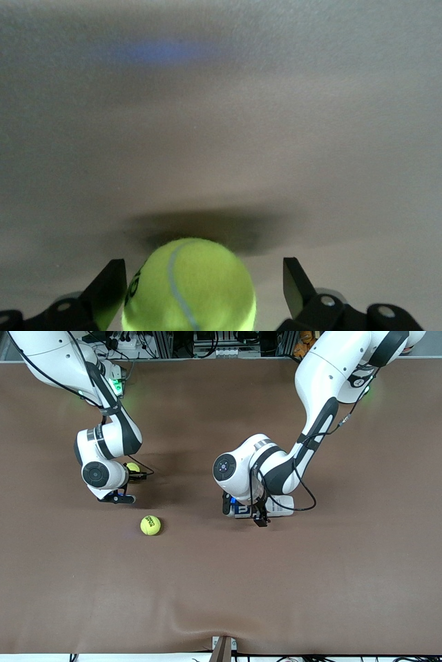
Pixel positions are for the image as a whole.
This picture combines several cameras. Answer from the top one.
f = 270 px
Where along the depth axis is the tennis ball at (188, 287), counting from the camera?
The depth is 11.3 cm.
Where along the depth axis is the spot at (196, 178), counting from the camera?
The depth is 13.7 cm.
Where along the depth axis is the spot at (125, 138), counting from the camera?
The depth is 12.2 cm.
Where along the depth axis is the spot at (98, 252), counting from the camera?
The depth is 15.5 cm.
Where along the depth axis is the spot at (271, 181), counting from the camera?
The depth is 14.3 cm.
Where along the depth axis is the spot at (305, 104), counting from the camera?
The depth is 12.3 cm.
Camera distance of the spot at (59, 138)?
Somewhere near 11.9 cm.
The spot at (394, 206) is how far from the camera?
The spot at (394, 206) sits about 16.2 cm away.
